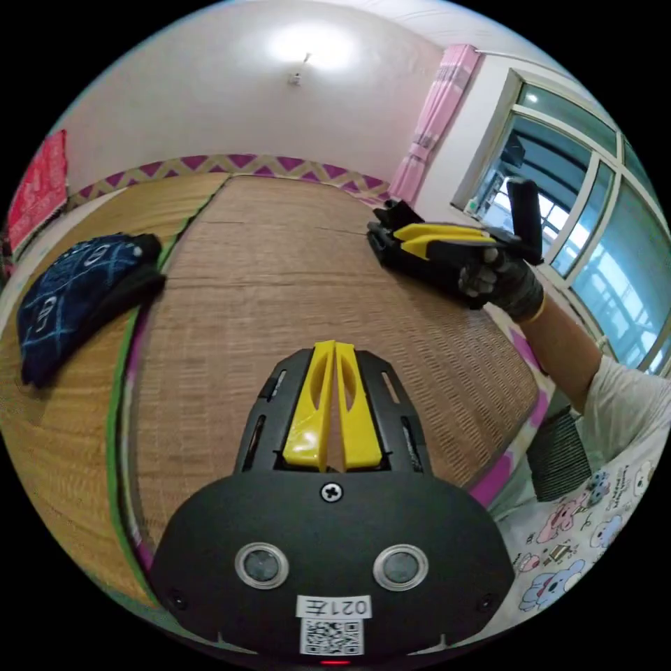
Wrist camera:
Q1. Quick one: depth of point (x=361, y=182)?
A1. 144 centimetres

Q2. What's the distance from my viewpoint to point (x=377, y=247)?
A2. 55 centimetres

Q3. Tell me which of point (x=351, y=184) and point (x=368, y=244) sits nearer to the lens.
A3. Point (x=368, y=244)

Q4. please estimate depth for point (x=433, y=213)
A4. 129 centimetres

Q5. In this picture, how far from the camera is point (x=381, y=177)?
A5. 142 centimetres

